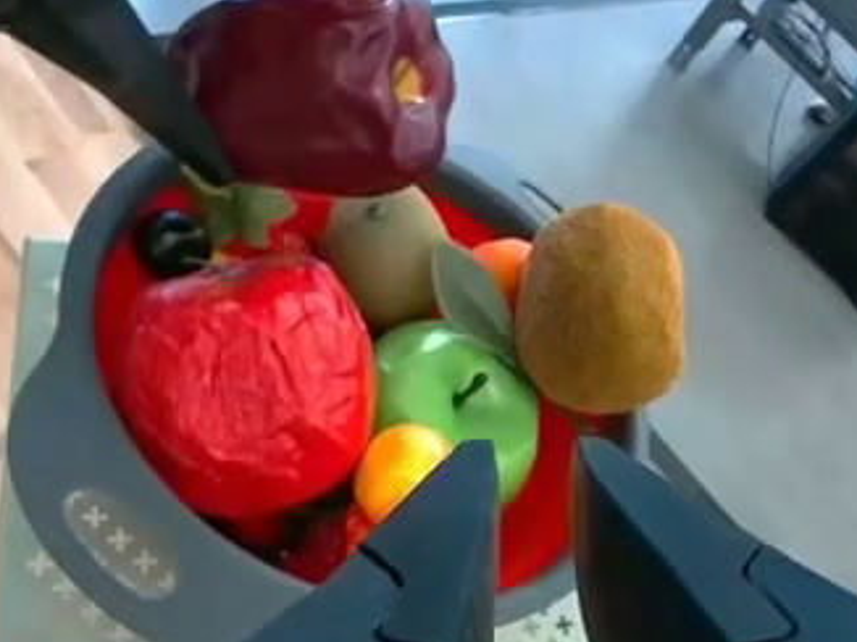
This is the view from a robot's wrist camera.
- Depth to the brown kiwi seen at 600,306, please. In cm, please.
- 27.8 centimetres from the camera.
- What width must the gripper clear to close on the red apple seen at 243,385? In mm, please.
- Somewhere near 68 millimetres.
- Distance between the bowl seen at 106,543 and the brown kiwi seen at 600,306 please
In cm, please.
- ~16.0 centimetres
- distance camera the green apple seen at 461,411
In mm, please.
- Approximately 292 millimetres.
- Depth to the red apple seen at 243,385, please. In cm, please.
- Depth: 22.5 centimetres.
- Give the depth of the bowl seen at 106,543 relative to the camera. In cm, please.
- Estimated at 20.6 centimetres.
